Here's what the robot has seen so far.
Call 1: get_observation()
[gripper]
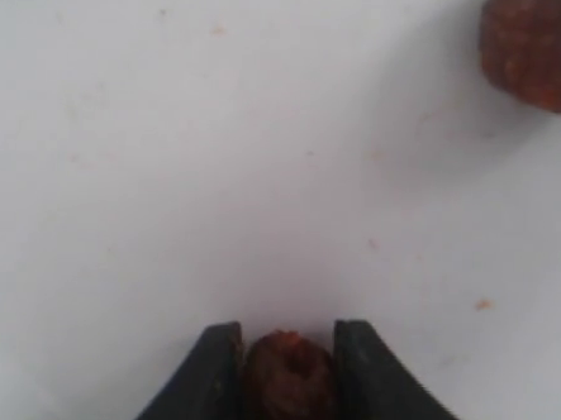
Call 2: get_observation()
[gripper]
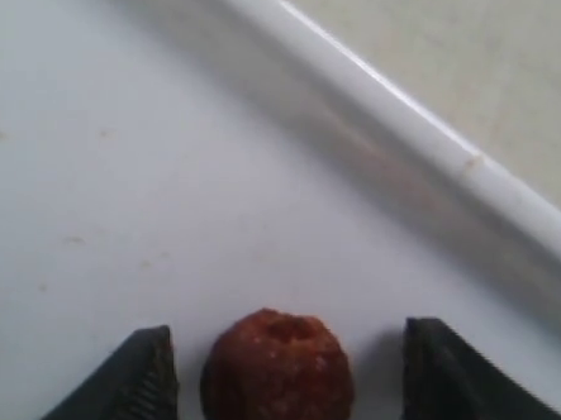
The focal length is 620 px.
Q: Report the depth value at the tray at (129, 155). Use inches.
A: 4.9
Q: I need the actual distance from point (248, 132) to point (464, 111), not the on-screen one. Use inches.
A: 1.6
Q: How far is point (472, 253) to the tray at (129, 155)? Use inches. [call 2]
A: 2.7
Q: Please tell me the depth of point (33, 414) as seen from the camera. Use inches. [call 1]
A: 5.2
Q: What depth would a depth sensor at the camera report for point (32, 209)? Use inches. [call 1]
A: 4.7
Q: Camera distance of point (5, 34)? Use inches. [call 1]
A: 4.3
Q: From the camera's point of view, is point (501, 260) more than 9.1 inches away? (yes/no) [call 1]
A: no
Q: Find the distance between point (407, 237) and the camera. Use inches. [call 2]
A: 4.8
